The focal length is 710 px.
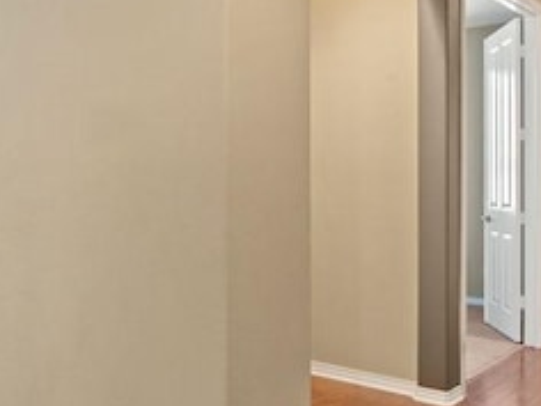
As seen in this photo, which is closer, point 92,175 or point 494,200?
point 92,175

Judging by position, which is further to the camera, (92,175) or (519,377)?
(519,377)

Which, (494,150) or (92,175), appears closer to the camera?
(92,175)

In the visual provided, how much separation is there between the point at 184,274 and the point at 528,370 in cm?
293

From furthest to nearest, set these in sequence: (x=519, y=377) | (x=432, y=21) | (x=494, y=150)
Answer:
(x=494, y=150) > (x=519, y=377) > (x=432, y=21)

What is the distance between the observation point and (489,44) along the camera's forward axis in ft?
18.0

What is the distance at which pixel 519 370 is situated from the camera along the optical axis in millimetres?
4409

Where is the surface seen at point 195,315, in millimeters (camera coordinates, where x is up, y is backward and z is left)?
(-355, -2241, 244)

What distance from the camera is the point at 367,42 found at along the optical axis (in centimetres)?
388

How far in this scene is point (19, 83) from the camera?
211 centimetres

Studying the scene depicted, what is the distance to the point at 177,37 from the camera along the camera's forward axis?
220cm

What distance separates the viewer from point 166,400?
7.32 ft

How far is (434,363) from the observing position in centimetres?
367

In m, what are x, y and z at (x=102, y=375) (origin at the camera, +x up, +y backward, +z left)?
(-0.54, -2.19, 0.54)

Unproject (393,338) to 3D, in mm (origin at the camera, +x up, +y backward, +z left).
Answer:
(-709, -3832, -629)

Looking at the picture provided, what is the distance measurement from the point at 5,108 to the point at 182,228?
2.17 feet

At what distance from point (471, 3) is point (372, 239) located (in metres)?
2.64

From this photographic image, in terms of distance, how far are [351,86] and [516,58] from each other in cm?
165

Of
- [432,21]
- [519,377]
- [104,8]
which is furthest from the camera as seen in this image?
[519,377]

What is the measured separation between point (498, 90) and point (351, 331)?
234 cm

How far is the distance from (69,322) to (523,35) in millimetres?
3917

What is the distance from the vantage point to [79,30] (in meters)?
2.15

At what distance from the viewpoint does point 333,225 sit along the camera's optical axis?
4.02 metres
